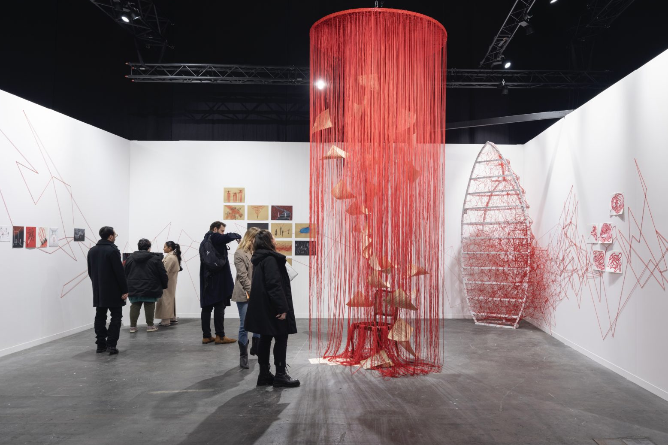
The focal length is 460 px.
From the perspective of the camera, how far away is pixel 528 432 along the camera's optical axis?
270 centimetres

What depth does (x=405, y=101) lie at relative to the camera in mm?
3734

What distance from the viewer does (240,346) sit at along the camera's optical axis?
401 cm

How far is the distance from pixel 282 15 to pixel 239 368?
18.6ft

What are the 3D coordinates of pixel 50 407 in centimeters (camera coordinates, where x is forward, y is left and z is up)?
(303, 189, -124)

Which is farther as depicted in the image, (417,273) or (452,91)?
(452,91)

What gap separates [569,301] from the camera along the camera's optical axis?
16.8 feet

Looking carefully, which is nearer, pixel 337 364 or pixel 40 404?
pixel 40 404

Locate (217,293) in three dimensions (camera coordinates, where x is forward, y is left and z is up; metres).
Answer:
(4.74, 1.21, -0.74)

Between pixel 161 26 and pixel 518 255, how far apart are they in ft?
20.3

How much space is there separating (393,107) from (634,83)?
6.70ft

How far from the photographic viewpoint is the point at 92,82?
660 cm

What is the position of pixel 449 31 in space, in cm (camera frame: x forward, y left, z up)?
(731, -185, 306)

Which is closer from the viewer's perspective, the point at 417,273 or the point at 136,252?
the point at 417,273

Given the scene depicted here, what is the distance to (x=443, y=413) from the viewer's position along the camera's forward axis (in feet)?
9.77

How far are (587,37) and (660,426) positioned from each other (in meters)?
5.66

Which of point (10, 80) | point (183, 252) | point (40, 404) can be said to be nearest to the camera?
point (40, 404)

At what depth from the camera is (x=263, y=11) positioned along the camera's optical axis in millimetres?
7320

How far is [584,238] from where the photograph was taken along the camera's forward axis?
4763 mm

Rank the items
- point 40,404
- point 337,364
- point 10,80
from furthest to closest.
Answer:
point 10,80 > point 337,364 > point 40,404

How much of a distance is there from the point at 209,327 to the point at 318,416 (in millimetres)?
2398

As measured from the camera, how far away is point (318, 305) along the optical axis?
3728 mm

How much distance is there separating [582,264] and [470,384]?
2112 millimetres
